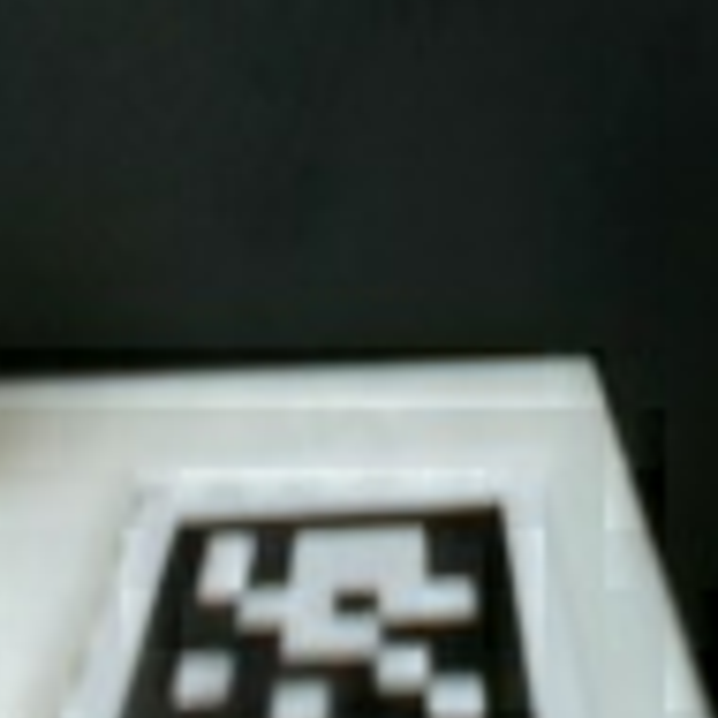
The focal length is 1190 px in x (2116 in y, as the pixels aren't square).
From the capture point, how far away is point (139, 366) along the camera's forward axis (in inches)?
3.65

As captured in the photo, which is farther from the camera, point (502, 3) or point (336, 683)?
point (502, 3)

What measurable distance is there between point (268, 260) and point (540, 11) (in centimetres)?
2.3

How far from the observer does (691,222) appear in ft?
0.29

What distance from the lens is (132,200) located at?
0.297 ft

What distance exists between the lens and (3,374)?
0.09m

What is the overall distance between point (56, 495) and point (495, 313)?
3.4 cm

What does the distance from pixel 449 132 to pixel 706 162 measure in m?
0.02

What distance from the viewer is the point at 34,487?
2.97 inches

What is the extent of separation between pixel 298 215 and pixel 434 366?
0.040 ft

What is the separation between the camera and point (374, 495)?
0.247 feet

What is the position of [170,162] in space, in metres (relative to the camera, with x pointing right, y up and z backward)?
(-0.014, 0.008, -0.090)

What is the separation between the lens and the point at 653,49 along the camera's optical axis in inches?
3.42

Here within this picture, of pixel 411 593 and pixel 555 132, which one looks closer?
pixel 411 593

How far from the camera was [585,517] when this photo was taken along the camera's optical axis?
7.5 cm

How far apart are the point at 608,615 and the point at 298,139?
3.4 cm

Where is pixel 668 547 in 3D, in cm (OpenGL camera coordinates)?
(2.4, -0.8, -9.3)

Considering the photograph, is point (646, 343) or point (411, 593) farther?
point (646, 343)

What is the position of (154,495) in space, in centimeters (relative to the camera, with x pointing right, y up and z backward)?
(-1.3, -0.5, -7.5)

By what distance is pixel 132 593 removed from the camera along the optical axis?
0.07 meters
